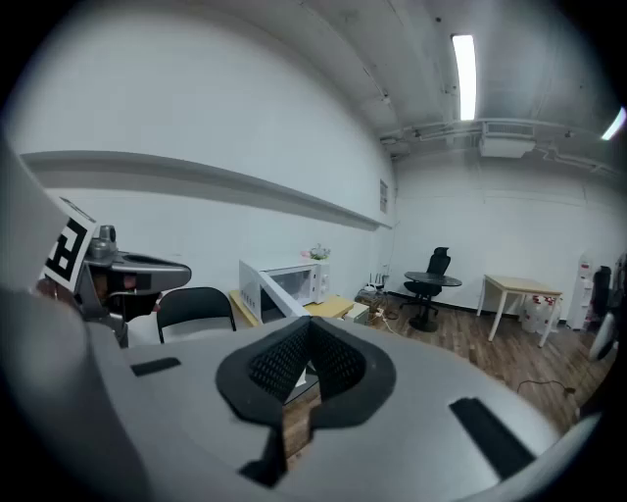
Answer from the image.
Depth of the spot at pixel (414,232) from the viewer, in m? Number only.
2.611
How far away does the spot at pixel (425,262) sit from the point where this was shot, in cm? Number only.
244.5
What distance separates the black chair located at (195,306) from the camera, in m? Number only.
0.686
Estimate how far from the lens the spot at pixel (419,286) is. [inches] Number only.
79.7
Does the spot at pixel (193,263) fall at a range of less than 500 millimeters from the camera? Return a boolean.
False
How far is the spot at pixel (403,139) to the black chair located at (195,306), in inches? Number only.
139.6
